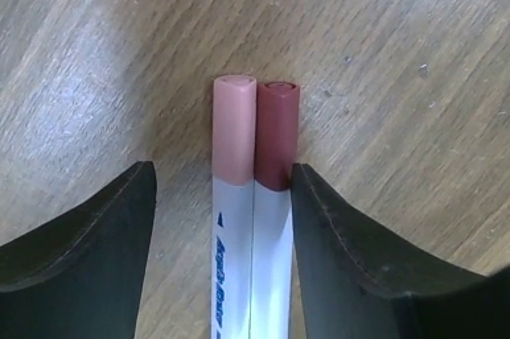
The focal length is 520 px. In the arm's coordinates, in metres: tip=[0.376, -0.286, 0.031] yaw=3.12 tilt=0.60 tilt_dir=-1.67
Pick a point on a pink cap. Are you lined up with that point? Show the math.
Pink cap: at (233, 139)
Going straight down, the gripper lands at: (221, 170)
Offset right in the picture ≈ 0.003 m
Offset up in the picture ≈ 0.009 m
Picture right, in the arm's axes = (cos(yaw), sin(yaw)) = (cos(3.12), sin(3.12)) = (-1.000, 0.022)
Picture up, in the arm's axes = (-sin(yaw), cos(yaw)) = (-0.022, -1.000)
Move = offset right × picture right + offset up × picture up = 0.003 × (-1.000, 0.022) + 0.009 × (-0.022, -1.000) = (-0.003, -0.009) m
Goal = tip + move = (0.376, -0.286) + (-0.003, -0.009) = (0.373, -0.295) m
Length of the move = √((-0.003)² + (-0.009)²) = 0.009 m
Lined up (within 0.02 m)? 0.009 < 0.02, so yes
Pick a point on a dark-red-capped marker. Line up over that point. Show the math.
Dark-red-capped marker: at (276, 115)
Going straight down, the gripper lands at: (221, 170)
Offset right in the picture ≈ 0.016 m
Offset up in the picture ≈ 0.016 m
Picture right, in the arm's axes = (cos(yaw), sin(yaw)) = (cos(3.12), sin(3.12)) = (-1.000, 0.022)
Picture up, in the arm's axes = (-sin(yaw), cos(yaw)) = (-0.022, -1.000)
Move = offset right × picture right + offset up × picture up = 0.016 × (-1.000, 0.022) + 0.016 × (-0.022, -1.000) = (-0.016, -0.016) m
Goal = tip + move = (0.376, -0.286) + (-0.016, -0.016) = (0.360, -0.302) m
Length of the move = √((-0.016)² + (-0.016)²) = 0.023 m
Lined up before moving (within 0.02 m)? 0.023 ≥ 0.02, so no
